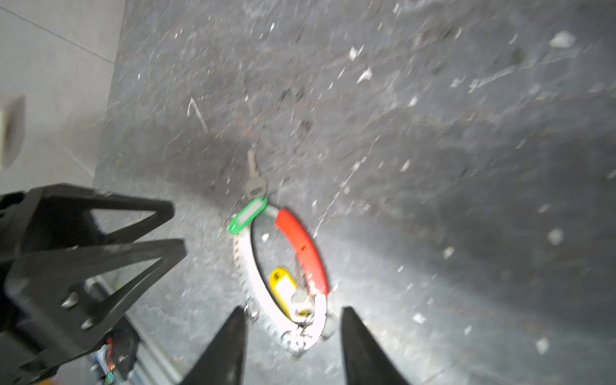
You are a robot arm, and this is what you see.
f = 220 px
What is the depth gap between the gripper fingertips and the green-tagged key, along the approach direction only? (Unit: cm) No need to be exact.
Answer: 12 cm
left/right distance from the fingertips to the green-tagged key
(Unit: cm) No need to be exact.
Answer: 5 cm to the left
